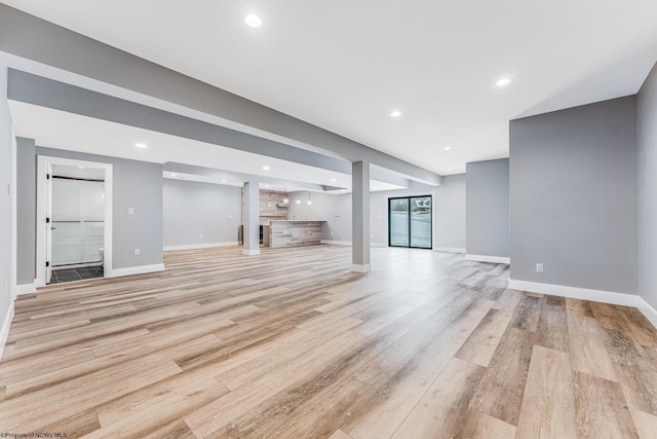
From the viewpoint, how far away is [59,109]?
113 inches

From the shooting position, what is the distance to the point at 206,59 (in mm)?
2445

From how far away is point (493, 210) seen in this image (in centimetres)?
646

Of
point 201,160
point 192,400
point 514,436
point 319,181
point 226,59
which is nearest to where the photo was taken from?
point 514,436

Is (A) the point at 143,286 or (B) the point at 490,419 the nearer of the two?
(B) the point at 490,419

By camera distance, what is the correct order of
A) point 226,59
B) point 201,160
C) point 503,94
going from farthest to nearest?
point 201,160 > point 503,94 > point 226,59

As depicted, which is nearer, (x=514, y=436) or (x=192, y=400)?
(x=514, y=436)

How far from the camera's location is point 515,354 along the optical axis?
204 centimetres

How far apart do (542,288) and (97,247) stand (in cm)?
967

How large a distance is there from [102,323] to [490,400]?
3494mm

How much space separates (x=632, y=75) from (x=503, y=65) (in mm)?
1486

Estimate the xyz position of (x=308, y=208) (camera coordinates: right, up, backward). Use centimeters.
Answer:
(-96, 54, -1255)

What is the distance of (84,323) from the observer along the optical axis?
8.92 ft

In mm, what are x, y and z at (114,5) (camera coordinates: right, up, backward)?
(-1510, 1506, -1846)

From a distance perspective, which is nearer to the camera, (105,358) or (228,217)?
(105,358)

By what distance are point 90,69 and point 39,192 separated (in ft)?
11.5

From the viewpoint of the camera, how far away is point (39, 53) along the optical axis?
1.98 m

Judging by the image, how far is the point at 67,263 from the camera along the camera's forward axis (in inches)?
253

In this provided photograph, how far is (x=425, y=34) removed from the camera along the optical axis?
6.97ft

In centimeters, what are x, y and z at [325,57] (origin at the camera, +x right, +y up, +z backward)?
(-2, 151, -243)

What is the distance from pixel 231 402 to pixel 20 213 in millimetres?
4923

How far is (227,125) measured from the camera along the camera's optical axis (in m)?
3.31

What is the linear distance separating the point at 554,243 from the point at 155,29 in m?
5.09
